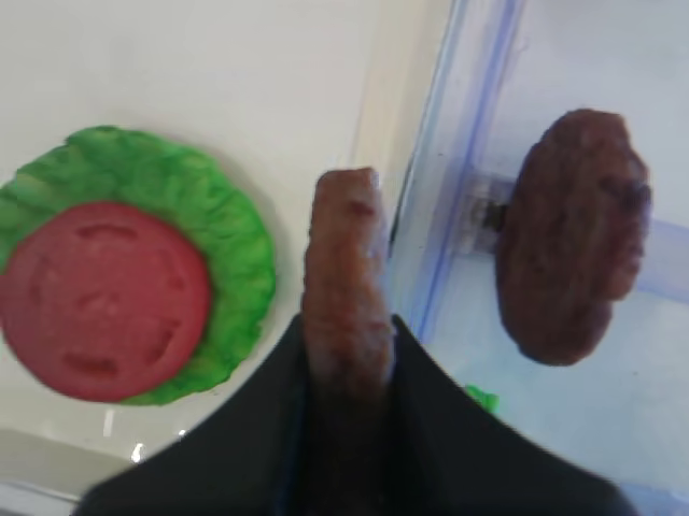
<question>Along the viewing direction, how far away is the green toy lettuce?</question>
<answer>Around 21.6 centimetres.</answer>
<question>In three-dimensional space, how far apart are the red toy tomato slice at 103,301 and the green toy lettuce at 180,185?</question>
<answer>Around 5.6 centimetres.</answer>
